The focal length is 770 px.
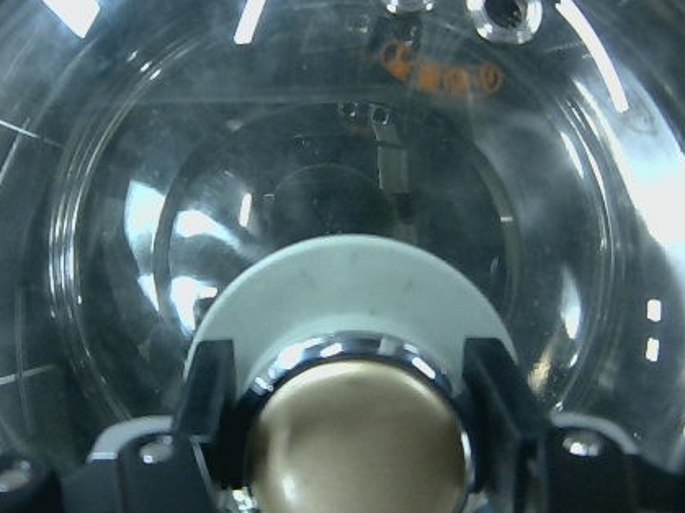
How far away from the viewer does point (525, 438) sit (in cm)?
11.8

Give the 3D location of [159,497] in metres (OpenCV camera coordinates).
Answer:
(-0.024, 0.031, 0.100)

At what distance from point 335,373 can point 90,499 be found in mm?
43

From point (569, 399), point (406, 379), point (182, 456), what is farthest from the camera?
point (569, 399)

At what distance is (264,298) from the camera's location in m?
0.150

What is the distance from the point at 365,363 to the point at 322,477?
0.068ft

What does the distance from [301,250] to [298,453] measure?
0.131ft

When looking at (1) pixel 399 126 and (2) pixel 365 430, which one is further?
(1) pixel 399 126

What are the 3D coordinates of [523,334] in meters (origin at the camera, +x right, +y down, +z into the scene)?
(0.048, 0.020, 0.209)

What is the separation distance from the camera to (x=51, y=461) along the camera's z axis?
0.213 m

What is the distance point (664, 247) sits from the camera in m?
0.199

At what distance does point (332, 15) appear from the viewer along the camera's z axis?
18.8 centimetres

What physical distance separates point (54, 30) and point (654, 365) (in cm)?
17.3

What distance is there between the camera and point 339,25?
18.9 cm

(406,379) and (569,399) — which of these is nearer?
(406,379)

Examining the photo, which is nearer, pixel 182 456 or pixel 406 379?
pixel 182 456

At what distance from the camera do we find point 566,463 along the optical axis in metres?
0.109

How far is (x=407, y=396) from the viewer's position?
5.13 inches

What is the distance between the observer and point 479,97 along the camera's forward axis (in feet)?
0.643

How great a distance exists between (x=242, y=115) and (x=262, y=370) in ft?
0.281

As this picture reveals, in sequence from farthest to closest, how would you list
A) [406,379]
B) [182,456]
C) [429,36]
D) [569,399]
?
1. [569,399]
2. [429,36]
3. [406,379]
4. [182,456]

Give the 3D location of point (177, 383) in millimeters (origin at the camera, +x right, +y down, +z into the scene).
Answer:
(-45, 35, 210)

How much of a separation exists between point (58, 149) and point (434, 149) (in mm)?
98
